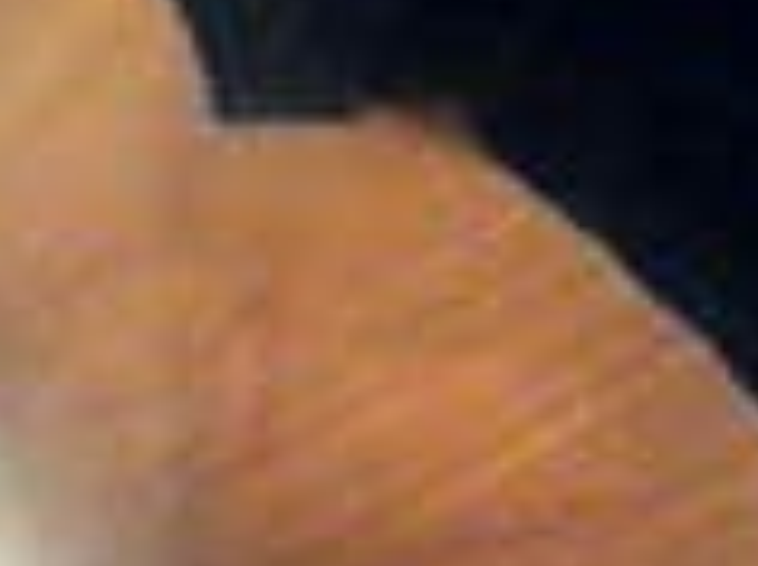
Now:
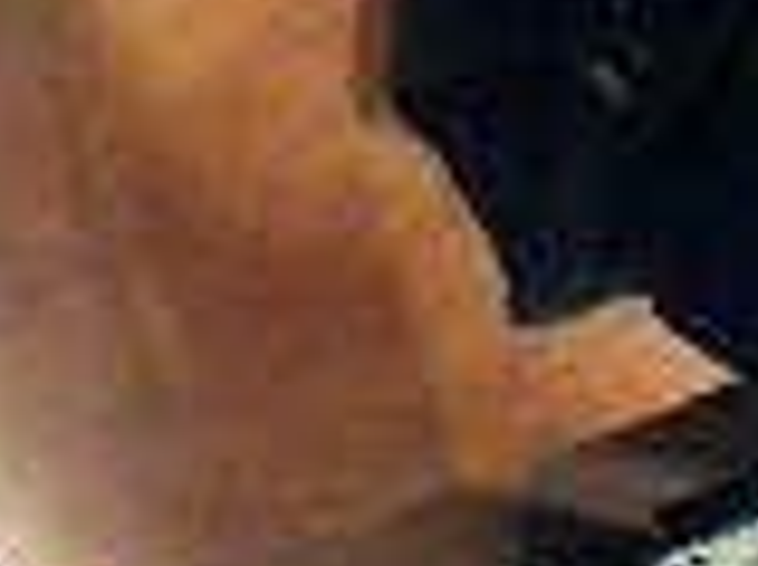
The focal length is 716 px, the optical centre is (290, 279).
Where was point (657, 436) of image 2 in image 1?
out of view
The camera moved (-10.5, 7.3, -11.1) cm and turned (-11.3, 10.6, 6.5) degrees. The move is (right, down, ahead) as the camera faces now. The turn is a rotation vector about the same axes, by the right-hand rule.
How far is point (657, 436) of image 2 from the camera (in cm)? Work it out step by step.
Same point in image 1: out of view, so can't triangulate
Depth by eye ≈ 110.3 cm
